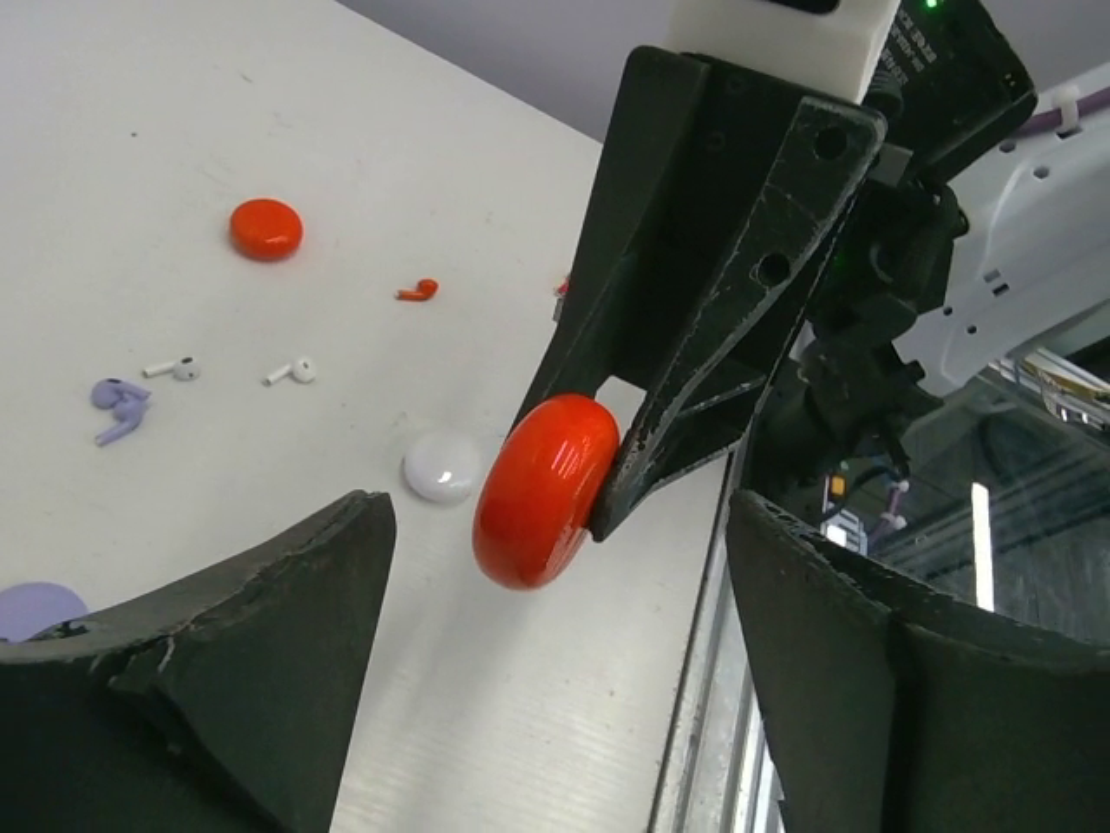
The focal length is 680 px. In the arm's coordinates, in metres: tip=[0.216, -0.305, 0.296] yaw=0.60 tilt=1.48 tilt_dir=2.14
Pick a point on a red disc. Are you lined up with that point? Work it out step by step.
Red disc: at (552, 464)
Spot straight below the gripper: (556, 505)
Offset right in the image ≈ -0.004 m
Offset up in the image ≈ 0.005 m
Image right, in the arm's axes = (cos(yaw), sin(yaw)) = (cos(0.60), sin(0.60)) = (0.825, 0.565)
Image up, in the arm's axes = (-sin(yaw), cos(yaw)) = (-0.565, 0.825)
Move = offset right * image right + offset up * image up = -0.004 * (0.825, 0.565) + 0.005 * (-0.565, 0.825) = (-0.006, 0.002) m
Target = tip + move = (0.216, -0.305) + (-0.006, 0.002) = (0.210, -0.303) m
Distance to move = sqrt((-0.006)^2 + 0.002^2) = 0.006 m
Lined up (within 0.02 m)? 0.006 < 0.02, so yes
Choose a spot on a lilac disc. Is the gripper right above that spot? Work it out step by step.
Lilac disc: at (40, 606)
Spot straight below the gripper: (556, 505)
Offset right in the image ≈ -0.179 m
Offset up in the image ≈ 0.038 m (measured in the arm's xy plane; from this camera angle, the point appears below the landing spot)
Image right, in the arm's axes = (cos(yaw), sin(yaw)) = (cos(0.60), sin(0.60)) = (0.825, 0.565)
Image up, in the arm's axes = (-sin(yaw), cos(yaw)) = (-0.565, 0.825)
Move = offset right * image right + offset up * image up = -0.179 * (0.825, 0.565) + 0.038 * (-0.565, 0.825) = (-0.169, -0.070) m
Target = tip + move = (0.216, -0.305) + (-0.169, -0.070) = (0.047, -0.375) m
Distance to move = sqrt((-0.169)^2 + (-0.070)^2) = 0.183 m
Lined up (within 0.02 m)? 0.183 >= 0.02, so no
